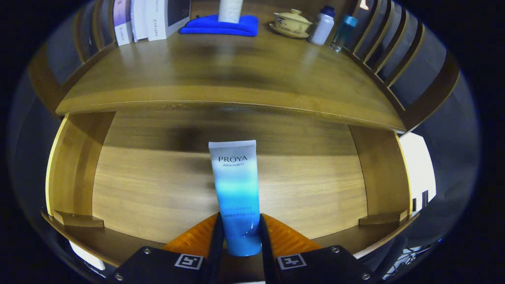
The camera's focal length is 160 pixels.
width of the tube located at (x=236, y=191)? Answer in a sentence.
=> The tube located at (x=236, y=191) measures 3.2cm across.
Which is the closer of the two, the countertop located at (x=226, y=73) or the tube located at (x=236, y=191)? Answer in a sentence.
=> Of the countertop located at (x=226, y=73) and the tube located at (x=236, y=191), nearest the camera position is the tube.
